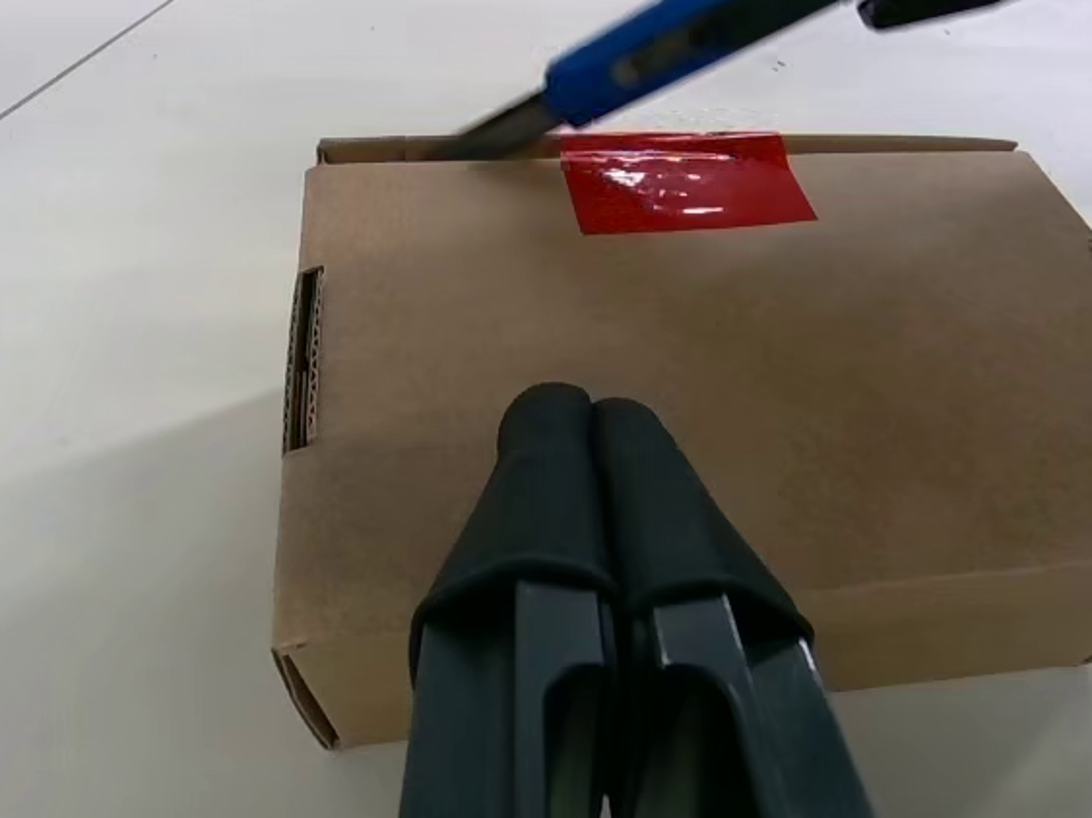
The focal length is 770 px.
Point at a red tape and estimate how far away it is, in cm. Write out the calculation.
Position in the image: (685, 185)
Edge pixels: (567, 184), (796, 181)
Apparent size = √((796 − 567)² + (184 − 181)²) = 229 px
Real size ≈ 4.4 cm
Distance = focal length × real size ÷ apparent size = 770 × 4.4 ÷ 229 = 14.8 cm
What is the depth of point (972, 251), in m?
0.138
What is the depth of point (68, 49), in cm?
28.3
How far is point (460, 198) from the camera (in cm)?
14.3
